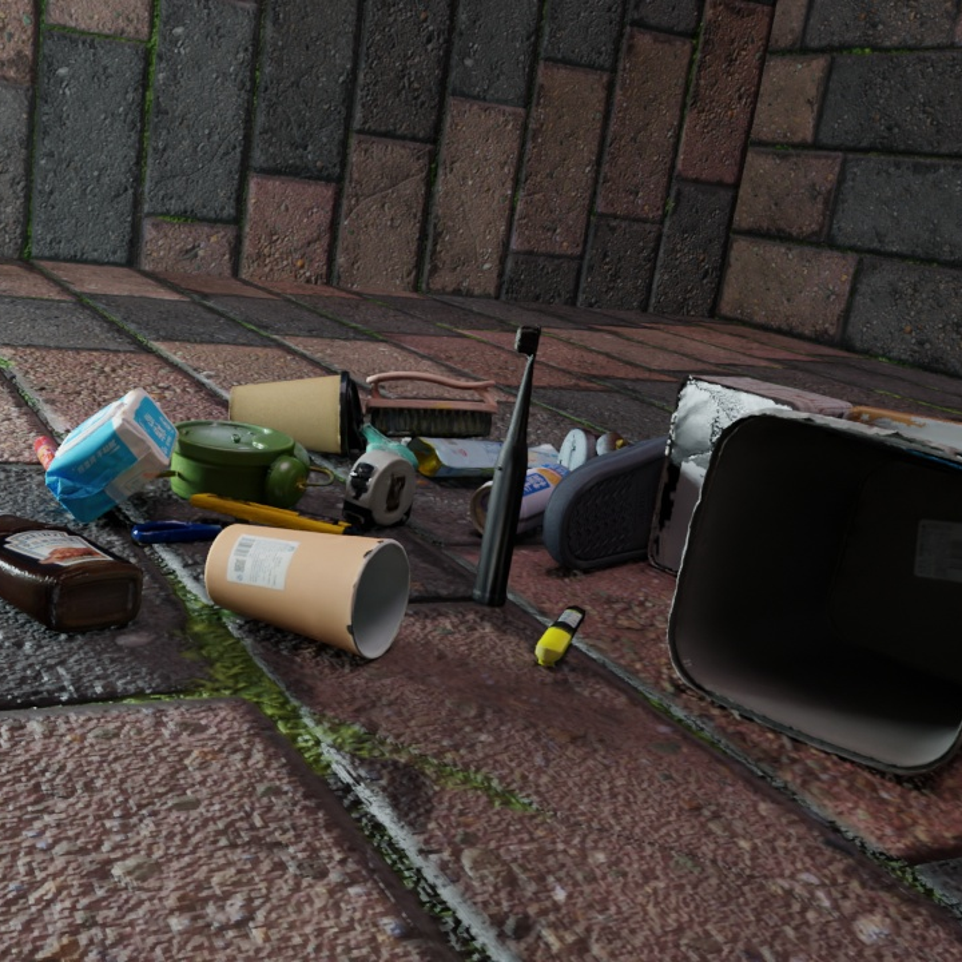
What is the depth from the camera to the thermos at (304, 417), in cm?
131.4
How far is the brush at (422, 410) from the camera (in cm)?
134.2
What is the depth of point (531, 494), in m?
1.11
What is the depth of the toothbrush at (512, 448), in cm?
90.5
